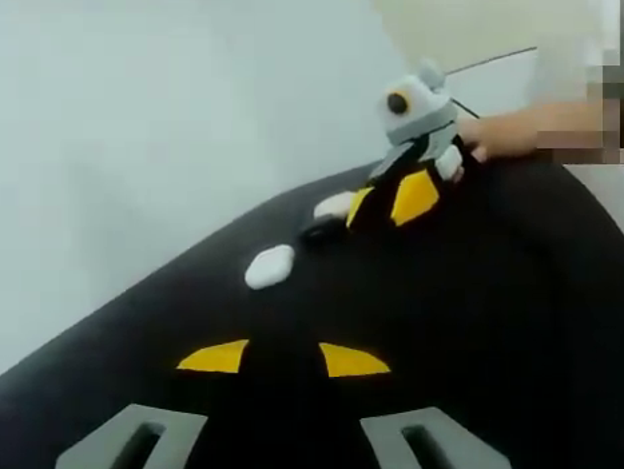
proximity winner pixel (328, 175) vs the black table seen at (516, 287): black table seen at (516, 287)
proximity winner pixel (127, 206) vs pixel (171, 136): pixel (127, 206)
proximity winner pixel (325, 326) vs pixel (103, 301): pixel (325, 326)
